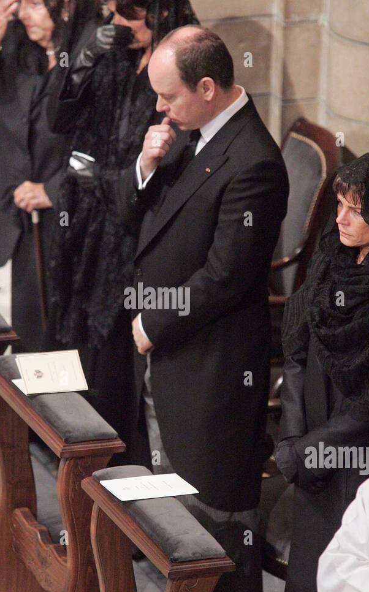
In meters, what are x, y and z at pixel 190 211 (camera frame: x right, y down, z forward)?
(0.02, -0.27, 7.30)

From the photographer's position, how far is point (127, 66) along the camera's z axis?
29.1 ft

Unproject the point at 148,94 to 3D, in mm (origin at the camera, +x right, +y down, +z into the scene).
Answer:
(-137, -755, 8510)

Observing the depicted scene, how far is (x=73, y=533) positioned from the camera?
6.96 meters

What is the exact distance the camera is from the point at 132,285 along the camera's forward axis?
28.9ft

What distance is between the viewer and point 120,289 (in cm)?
890

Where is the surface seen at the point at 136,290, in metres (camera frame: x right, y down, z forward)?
(-0.17, -0.02, 7.85)

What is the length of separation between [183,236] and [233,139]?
41 cm

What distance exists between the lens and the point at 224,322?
7.33 metres

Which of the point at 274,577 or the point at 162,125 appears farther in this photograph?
the point at 274,577

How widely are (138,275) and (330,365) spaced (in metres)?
1.61

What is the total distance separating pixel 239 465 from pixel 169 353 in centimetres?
44

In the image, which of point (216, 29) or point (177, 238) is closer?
point (177, 238)

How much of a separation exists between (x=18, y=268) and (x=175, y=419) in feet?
10.9

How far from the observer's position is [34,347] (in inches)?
417

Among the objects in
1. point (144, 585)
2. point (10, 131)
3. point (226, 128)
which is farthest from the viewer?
point (10, 131)

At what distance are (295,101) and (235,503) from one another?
12.3 feet

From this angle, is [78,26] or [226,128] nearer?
[226,128]

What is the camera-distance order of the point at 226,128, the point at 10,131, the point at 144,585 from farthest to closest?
the point at 10,131
the point at 144,585
the point at 226,128

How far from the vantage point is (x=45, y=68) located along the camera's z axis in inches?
407

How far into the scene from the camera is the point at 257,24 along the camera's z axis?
10665 mm

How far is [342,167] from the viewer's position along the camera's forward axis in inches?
243

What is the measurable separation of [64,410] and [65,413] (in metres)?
0.06
